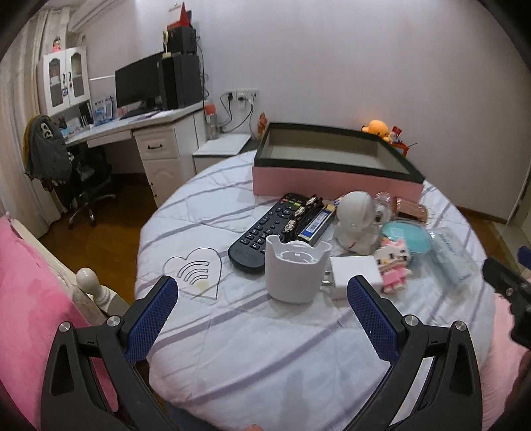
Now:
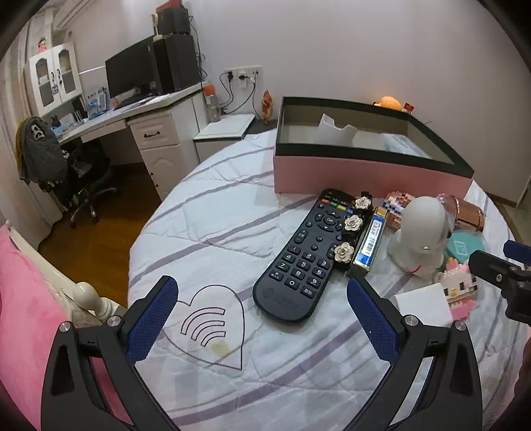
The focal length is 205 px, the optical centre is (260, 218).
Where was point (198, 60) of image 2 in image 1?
[202, 80]
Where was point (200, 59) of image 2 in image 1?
[204, 79]
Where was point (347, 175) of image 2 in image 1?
[307, 181]
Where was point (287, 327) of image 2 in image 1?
[250, 274]
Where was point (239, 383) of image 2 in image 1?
[213, 309]
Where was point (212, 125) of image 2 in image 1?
[211, 142]
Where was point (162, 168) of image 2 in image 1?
[162, 179]
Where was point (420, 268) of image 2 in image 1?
[356, 244]
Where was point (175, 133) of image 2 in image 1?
[176, 147]
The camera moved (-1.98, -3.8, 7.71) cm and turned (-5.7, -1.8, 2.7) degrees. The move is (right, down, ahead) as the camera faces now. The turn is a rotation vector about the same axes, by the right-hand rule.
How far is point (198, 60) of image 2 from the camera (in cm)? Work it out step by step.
In image 1: (202, 80)
Lens distortion: too large to triangulate
Depth ≈ 103.6 cm
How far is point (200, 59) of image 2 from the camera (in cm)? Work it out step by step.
In image 1: (204, 79)
Lens distortion: too large to triangulate
Depth ≈ 103.3 cm
